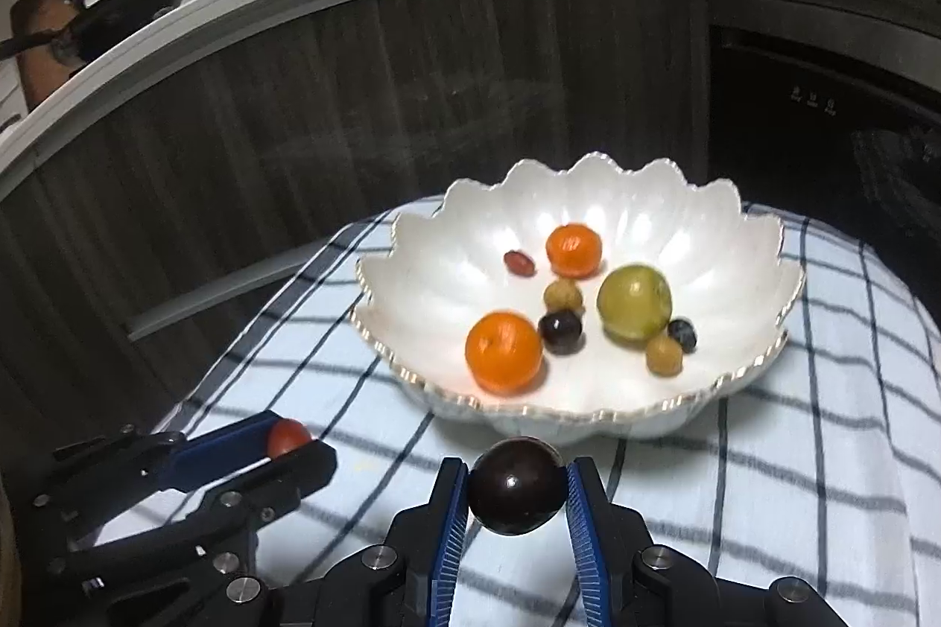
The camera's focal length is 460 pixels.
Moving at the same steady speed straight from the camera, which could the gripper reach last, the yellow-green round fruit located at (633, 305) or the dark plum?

the yellow-green round fruit

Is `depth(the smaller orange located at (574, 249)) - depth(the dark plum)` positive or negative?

positive

